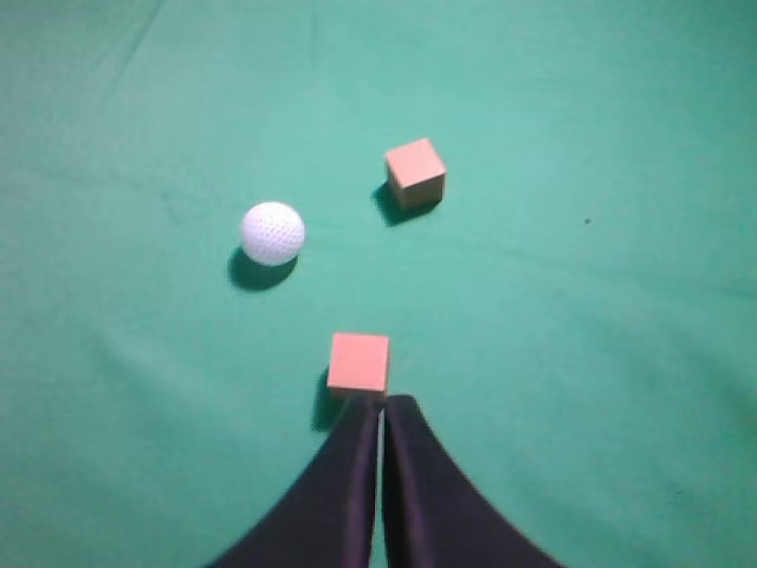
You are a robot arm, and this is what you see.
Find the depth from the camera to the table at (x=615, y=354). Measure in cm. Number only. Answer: 33.8
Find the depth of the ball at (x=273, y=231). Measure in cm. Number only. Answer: 34.4
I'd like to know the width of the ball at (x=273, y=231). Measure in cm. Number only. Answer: 3.9
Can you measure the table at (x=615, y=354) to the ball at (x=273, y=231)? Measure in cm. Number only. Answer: 21.2
